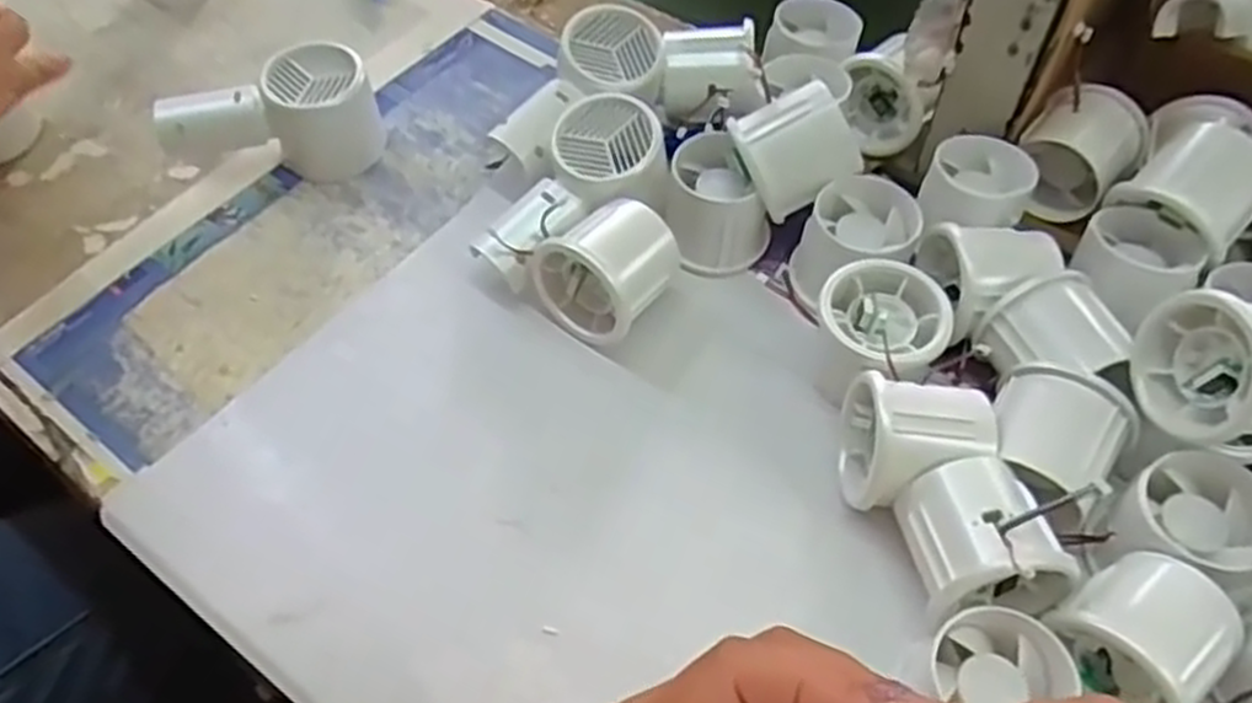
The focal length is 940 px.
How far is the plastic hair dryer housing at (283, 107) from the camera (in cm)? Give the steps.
Opposite edges: (165, 151), (370, 84)
Physical size ≈ 12.1 cm
Apparent size = sqrt((370 - 165)^2 + (151 - 84)^2) = 216 px
Distance from the camera = focal length * physical size / apparent size = 940 * 12.1 / 216 = 52.7 cm
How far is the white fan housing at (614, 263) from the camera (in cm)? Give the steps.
Opposite edges: (650, 208), (556, 322)
Physical size ≈ 7.3 cm
Apparent size = sqrt((650 - 556)^2 + (322 - 208)^2) = 148 px
Distance from the camera = focal length * physical size / apparent size = 940 * 7.3 / 148 = 46.4 cm
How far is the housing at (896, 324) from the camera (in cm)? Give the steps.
Opposite edges: (839, 268), (838, 405)
Physical size ≈ 6.3 cm
Apparent size = sqrt((839 - 838)^2 + (405 - 268)^2) = 137 px
Distance from the camera = focal length * physical size / apparent size = 940 * 6.3 / 137 = 43.2 cm
